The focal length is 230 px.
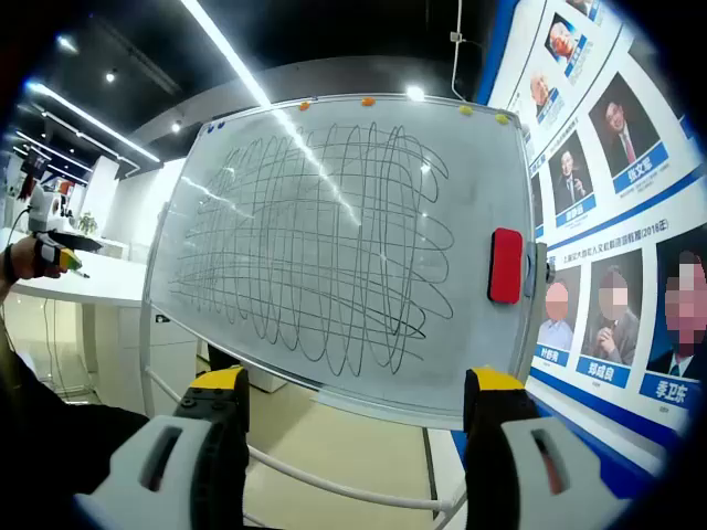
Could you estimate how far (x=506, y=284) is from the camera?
284 mm

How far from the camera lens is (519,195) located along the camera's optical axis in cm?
31.6

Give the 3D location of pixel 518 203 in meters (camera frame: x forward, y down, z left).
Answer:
(0.315, -0.111, -0.280)

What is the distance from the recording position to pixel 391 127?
1.267 ft

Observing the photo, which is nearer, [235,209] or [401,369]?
[401,369]

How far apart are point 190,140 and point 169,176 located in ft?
2.27

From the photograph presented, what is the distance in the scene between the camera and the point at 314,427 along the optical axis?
1.22 meters

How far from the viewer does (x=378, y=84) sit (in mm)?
1582

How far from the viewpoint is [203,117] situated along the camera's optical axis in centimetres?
202.9

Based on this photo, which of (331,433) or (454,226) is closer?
(454,226)

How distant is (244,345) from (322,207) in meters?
0.29

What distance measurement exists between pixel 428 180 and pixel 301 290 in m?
0.28

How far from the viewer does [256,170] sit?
43.9 cm

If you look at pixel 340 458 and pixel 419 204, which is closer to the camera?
pixel 419 204

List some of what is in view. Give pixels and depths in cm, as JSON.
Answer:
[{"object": "whiteboard", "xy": [333, 243], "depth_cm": 37.1}, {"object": "red eraser", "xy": [506, 266], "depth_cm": 28.8}]

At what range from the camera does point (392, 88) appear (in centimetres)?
160.2

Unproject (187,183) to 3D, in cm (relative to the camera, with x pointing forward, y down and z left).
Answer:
(50.2, -24.1, 48.0)

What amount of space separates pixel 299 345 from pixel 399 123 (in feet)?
1.47
